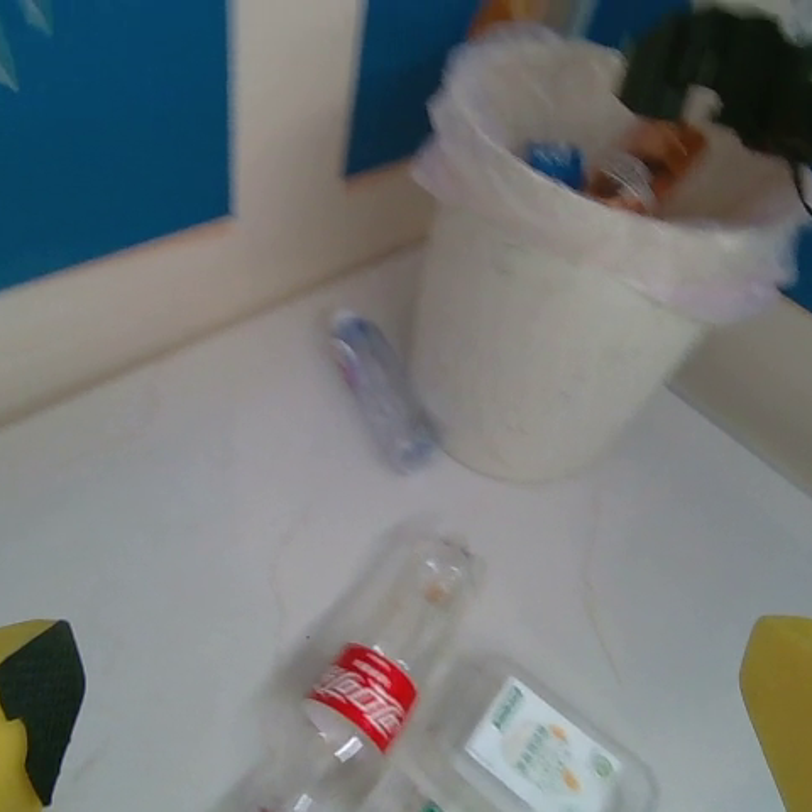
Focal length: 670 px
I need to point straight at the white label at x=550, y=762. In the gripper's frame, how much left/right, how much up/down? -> 93 millimetres right; 313 millimetres down
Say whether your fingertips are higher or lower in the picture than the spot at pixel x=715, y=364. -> lower
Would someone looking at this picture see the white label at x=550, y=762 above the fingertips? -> no
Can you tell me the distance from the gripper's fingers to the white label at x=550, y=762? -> 388 millimetres
